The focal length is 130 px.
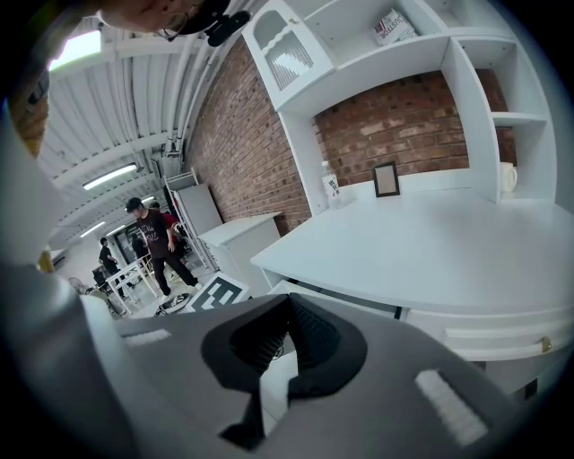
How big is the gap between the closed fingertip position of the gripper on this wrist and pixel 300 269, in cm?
17.3

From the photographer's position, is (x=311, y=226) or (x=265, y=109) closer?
(x=311, y=226)

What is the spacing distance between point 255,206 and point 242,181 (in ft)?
1.02

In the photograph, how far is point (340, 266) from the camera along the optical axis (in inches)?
9.33

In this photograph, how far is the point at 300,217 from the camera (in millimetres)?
1068

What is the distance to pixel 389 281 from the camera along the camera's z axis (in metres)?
0.16

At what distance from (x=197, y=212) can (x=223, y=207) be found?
1.389ft

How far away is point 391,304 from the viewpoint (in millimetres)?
137

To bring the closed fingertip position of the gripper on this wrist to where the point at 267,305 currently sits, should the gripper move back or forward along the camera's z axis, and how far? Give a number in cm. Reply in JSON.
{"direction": "back", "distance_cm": 2.2}

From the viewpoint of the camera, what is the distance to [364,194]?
23.58 inches

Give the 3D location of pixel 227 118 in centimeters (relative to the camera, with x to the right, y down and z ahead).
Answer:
(-62.0, -112.3, 110.3)

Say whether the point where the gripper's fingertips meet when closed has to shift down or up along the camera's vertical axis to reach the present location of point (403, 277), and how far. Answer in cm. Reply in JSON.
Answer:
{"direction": "down", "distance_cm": 2.1}

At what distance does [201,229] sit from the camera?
6.305ft

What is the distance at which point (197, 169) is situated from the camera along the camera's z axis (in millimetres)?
2213

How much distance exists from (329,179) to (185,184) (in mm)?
2992

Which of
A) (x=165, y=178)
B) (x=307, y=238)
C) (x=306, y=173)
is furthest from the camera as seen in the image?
(x=165, y=178)

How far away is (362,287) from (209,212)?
2.34m

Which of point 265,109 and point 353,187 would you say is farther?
point 265,109

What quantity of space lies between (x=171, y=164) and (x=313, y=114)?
11.775ft

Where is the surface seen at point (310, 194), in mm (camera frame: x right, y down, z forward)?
(104, -146, 581)

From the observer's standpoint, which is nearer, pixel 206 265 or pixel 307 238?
pixel 307 238

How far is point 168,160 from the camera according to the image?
2250mm

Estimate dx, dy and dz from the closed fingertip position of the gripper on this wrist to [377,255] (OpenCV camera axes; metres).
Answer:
(0.176, 0.000, 0.118)

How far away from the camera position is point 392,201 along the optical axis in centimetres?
44.2

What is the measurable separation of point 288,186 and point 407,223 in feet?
2.81

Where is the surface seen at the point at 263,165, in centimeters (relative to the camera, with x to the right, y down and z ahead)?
(-20.6, -52.9, 108.4)

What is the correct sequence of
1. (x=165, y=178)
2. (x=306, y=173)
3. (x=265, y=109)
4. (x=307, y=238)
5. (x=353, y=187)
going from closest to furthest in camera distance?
(x=307, y=238)
(x=306, y=173)
(x=353, y=187)
(x=265, y=109)
(x=165, y=178)
